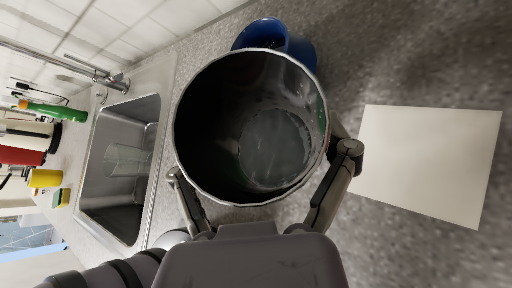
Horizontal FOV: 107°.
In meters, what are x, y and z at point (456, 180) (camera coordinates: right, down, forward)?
(0.165, 0.030, 0.157)

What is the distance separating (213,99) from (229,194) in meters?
0.059

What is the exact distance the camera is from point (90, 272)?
0.191 m

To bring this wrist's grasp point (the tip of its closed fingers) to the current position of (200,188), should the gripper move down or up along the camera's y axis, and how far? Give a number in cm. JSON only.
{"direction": "down", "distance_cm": 2.5}

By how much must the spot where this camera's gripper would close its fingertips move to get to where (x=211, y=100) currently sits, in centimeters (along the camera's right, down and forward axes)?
(-3.1, -2.2, -1.1)

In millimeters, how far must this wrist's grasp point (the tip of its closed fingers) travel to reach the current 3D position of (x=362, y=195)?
135

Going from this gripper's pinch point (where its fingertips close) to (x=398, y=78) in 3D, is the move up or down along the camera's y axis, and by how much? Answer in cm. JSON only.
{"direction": "up", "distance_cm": 6.1}

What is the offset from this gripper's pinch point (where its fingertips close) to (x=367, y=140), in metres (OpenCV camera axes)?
(0.113, 0.001, 0.069)

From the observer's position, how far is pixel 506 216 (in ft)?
0.461

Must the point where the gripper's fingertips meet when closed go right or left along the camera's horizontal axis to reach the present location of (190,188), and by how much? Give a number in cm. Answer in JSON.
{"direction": "left", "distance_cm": 3.6}

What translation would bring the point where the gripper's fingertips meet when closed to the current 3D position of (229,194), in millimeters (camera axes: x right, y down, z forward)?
(-17, 31, -31)

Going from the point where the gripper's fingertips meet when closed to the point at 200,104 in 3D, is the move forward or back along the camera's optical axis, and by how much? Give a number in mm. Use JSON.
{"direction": "back", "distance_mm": 18}

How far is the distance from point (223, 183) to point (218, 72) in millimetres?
63

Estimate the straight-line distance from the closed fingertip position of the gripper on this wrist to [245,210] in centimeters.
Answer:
17.5

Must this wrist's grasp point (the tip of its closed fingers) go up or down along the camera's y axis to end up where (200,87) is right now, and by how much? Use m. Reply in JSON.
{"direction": "up", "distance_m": 0.026}

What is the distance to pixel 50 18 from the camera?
44.5 centimetres

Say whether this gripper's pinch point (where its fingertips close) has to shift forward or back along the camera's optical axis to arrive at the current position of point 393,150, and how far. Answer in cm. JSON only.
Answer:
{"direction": "forward", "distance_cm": 5.5}

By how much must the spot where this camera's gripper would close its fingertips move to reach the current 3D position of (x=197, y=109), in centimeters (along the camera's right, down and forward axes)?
(-3.7, -1.5, -1.9)

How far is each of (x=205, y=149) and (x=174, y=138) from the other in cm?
3.3

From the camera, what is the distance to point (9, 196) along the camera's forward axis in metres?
2.110
